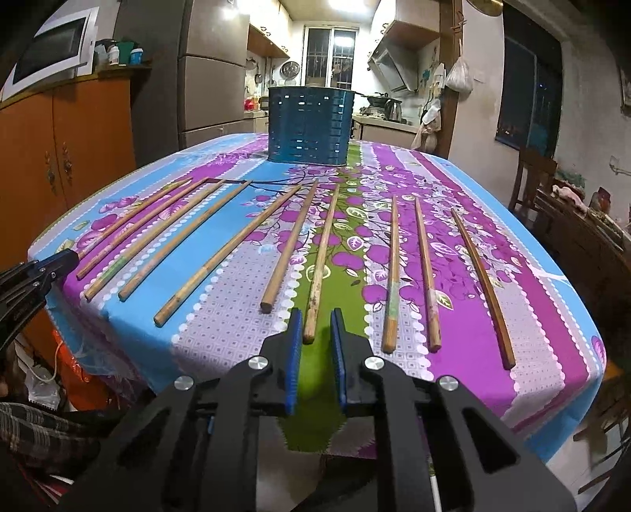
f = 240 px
- Could you tell me how far apart the spot at (259, 322) and the spot at (433, 322) really are? (in cm)
- 10.3 cm
- Please report the distance between the lens and the spot at (431, 349). (in cm)
- 12.0 cm
- How far is the spot at (206, 366) located from the spot at (222, 88)? (in cm)
- 129.3 cm
